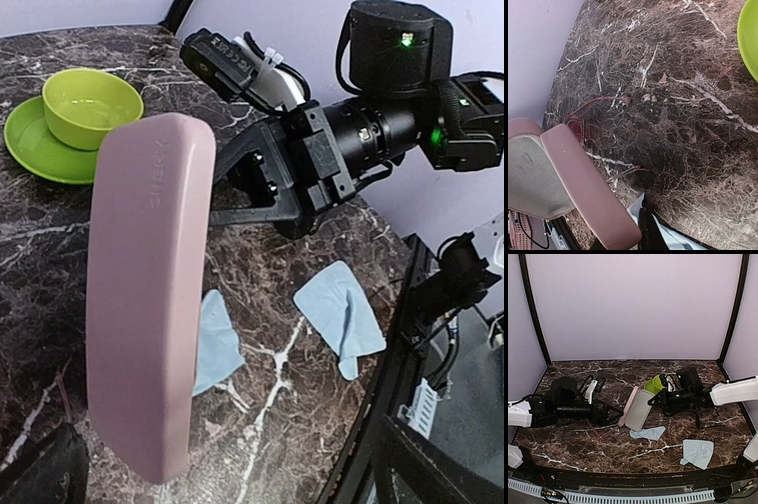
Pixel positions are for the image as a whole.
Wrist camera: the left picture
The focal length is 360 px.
the green saucer at pixel (27, 147) left-right relation to gripper	Left
the green saucer at pixel (27, 147) observed depth	32.1 cm
required vertical gripper shift to the green saucer at pixel (27, 147), wrist frame	Up: 5.6 cm
